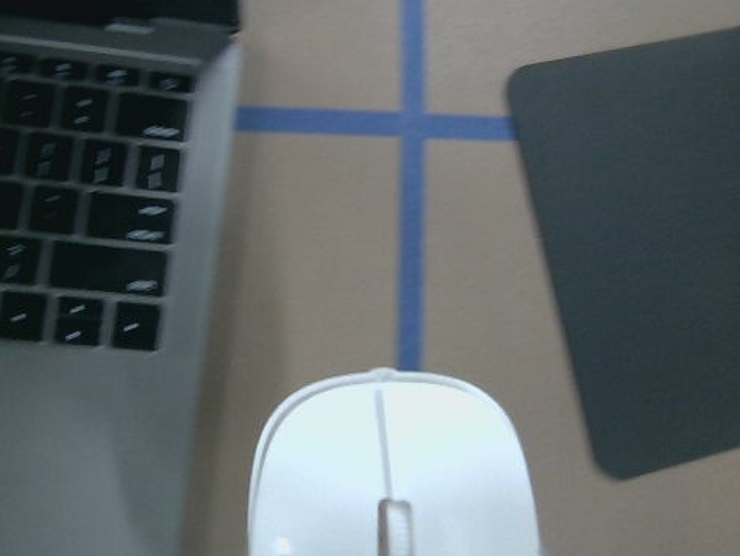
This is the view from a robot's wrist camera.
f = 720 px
Estimate how far from the lens the surface at (77, 89) is. Report lengths in centimeters. Just the number. -> 25.7
What's the straight distance from the surface at (50, 24) over to the surface at (619, 310), in centimeters? Just the number. -> 24.1
How far does the surface at (50, 389) lie from the point of view of this shot, in centimeters? Just the number. -> 24.8
the depth at the surface at (619, 310), in centimeters? Just the number. -> 28.9
